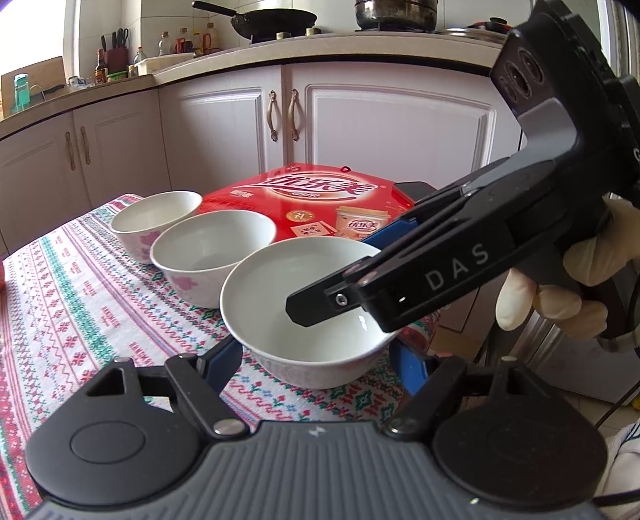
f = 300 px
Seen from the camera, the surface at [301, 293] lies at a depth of 12.7 centimeters.
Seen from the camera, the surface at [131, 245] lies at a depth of 25.9 centimeters.
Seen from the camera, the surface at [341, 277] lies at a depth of 12.1 centimeters.
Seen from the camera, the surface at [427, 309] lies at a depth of 8.7 centimeters.
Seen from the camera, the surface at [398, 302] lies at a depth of 9.0 centimeters.
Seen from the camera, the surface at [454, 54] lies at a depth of 41.1 centimeters.
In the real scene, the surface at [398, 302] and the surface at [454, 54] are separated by 57.7 centimeters, point to point.
